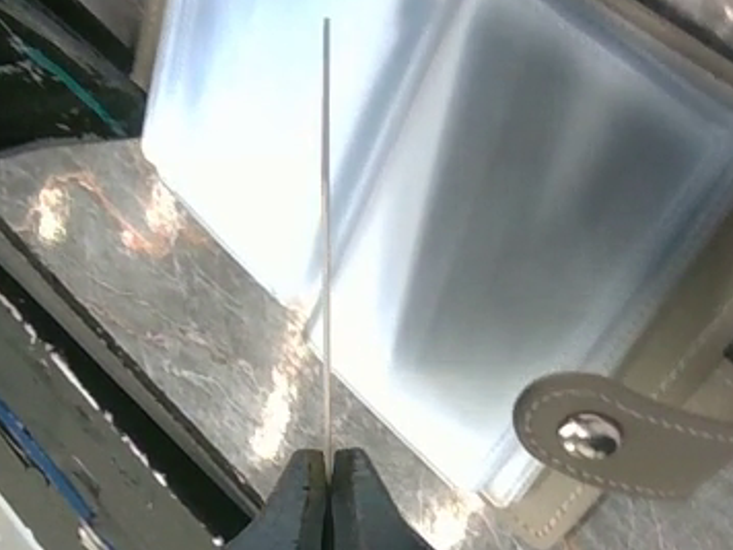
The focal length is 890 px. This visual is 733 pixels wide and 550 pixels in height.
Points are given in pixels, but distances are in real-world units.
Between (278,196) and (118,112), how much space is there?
0.173 feet

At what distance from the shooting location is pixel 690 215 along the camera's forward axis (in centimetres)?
15.3

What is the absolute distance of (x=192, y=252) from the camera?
0.256 m

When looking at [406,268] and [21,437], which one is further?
[21,437]

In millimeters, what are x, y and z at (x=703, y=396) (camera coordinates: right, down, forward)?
(60, 22, 159)

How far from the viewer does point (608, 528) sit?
0.595ft

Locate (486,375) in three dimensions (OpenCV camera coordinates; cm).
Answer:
(2.6, 2.2, 19.1)

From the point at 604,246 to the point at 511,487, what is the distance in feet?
0.185

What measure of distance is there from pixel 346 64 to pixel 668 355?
8.5 centimetres

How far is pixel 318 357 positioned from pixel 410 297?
0.133 ft

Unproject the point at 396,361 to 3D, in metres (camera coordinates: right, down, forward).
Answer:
(0.007, 0.020, 0.205)

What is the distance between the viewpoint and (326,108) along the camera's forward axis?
0.192 meters

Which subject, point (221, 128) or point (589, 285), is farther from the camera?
point (221, 128)

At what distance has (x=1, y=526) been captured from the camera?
1.393 feet

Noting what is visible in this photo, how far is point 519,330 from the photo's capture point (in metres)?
0.182

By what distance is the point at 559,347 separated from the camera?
0.177m

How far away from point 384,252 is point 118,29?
112 mm

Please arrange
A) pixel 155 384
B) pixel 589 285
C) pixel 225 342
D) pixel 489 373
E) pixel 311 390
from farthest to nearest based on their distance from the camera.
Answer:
pixel 155 384 > pixel 225 342 > pixel 311 390 > pixel 489 373 > pixel 589 285

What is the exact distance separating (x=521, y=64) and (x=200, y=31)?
8.4cm

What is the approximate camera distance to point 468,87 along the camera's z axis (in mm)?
176

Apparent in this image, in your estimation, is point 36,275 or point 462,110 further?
point 36,275

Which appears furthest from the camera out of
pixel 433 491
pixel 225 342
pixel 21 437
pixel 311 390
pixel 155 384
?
pixel 21 437

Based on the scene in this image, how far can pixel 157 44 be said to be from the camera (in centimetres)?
23.1
